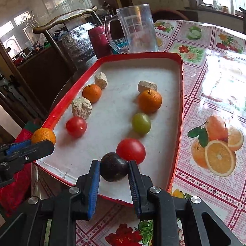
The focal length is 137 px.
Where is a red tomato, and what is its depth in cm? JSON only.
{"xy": [131, 150], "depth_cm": 14.1}
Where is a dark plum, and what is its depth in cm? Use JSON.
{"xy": [114, 166], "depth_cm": 11.6}
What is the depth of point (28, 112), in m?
1.060
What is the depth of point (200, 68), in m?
0.240
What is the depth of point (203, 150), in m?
0.140
